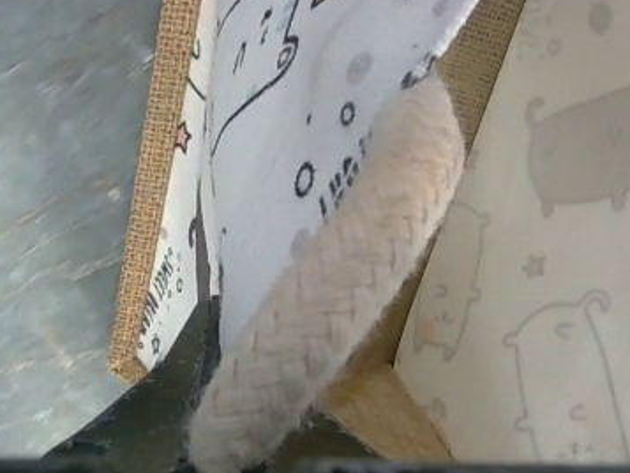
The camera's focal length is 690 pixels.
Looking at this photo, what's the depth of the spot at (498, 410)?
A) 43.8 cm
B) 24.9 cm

B

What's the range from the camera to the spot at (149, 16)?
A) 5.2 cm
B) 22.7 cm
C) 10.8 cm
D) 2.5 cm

B

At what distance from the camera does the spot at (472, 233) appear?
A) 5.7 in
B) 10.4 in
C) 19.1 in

B

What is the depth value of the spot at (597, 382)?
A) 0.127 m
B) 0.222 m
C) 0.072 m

B

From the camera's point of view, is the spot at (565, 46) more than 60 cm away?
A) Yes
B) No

B

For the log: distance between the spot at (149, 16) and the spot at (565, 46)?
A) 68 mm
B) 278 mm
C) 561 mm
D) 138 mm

D

